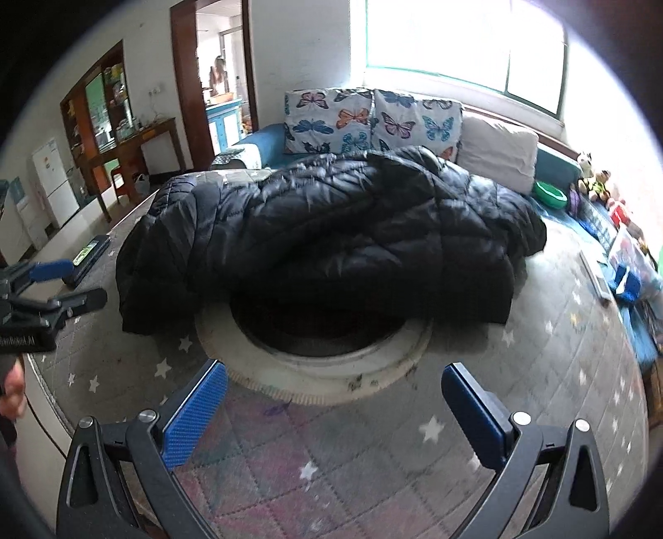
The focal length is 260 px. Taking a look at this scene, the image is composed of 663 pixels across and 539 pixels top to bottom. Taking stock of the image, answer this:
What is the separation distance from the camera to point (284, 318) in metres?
0.274

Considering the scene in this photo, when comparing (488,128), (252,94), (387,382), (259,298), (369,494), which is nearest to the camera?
(369,494)

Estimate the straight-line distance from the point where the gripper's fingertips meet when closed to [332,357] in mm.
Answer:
115

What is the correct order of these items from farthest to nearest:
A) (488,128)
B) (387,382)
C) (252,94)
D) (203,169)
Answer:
(203,169)
(252,94)
(488,128)
(387,382)

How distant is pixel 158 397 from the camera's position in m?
0.202

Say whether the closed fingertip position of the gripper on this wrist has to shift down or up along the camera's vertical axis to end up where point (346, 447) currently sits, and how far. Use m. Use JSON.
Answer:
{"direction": "down", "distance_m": 0.094}

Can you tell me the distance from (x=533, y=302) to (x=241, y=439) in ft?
1.244

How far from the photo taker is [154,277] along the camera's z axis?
0.608 ft

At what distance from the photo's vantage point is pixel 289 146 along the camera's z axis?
1.534 meters

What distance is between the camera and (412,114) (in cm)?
126.8

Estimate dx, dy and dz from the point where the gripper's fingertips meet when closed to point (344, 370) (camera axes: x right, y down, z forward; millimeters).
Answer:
(9, 41, 98)

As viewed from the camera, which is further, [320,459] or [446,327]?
[446,327]

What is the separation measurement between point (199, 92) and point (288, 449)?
9.048 feet

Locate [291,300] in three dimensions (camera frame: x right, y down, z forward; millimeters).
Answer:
(-44, 15, 261)

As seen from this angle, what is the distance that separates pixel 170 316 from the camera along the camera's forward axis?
21.0 cm

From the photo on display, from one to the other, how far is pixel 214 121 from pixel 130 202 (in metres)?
1.270

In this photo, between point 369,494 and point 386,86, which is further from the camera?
point 386,86

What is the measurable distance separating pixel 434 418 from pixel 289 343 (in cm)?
15.8

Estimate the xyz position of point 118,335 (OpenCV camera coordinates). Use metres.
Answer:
(-0.297, 0.067, 0.255)

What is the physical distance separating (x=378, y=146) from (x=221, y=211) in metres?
1.551

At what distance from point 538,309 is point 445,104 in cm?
155.2

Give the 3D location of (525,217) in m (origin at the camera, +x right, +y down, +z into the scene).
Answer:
(0.229, -0.082, 0.234)

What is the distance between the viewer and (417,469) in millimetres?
158

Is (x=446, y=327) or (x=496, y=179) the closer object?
(x=446, y=327)

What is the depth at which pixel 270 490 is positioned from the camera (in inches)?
5.91

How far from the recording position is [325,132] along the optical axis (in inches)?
57.39

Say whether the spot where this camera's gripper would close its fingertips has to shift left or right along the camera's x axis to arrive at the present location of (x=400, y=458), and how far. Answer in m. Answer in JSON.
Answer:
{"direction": "right", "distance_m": 0.053}
